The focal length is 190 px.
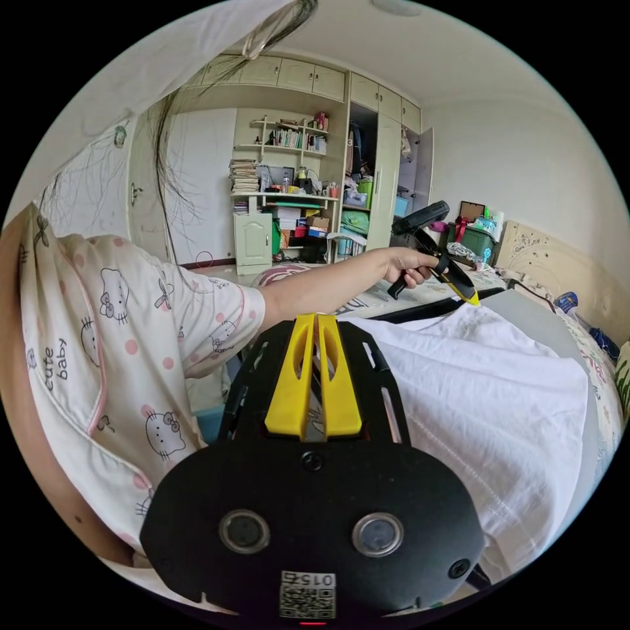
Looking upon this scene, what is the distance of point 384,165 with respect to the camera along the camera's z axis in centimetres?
225.4

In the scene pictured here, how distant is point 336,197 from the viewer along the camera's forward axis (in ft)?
7.798

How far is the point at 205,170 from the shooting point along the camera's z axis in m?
2.044

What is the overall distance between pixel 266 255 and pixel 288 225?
65.6 centimetres

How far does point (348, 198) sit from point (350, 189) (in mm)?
151

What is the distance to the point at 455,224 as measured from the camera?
1.897 metres

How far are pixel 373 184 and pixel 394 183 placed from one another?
42.7cm

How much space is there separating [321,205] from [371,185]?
89.5 cm

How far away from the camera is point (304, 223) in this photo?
275.4cm

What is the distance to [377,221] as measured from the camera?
2.714 meters

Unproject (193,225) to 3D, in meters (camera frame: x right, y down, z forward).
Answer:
(-2.019, -1.560, 2.441)

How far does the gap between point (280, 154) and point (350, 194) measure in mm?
1350

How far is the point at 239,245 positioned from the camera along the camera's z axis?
2.233m

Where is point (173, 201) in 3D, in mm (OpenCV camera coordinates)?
(-2292, -1897, 2086)

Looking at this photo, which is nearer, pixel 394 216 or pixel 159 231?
pixel 159 231

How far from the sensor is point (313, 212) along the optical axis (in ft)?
8.754

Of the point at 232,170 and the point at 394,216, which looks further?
the point at 394,216

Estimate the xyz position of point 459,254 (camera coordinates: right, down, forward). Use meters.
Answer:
(1.730, -0.790, 1.775)

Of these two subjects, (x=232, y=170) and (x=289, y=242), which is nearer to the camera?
(x=232, y=170)

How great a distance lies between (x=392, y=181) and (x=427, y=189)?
697mm

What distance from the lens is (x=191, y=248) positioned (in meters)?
2.626
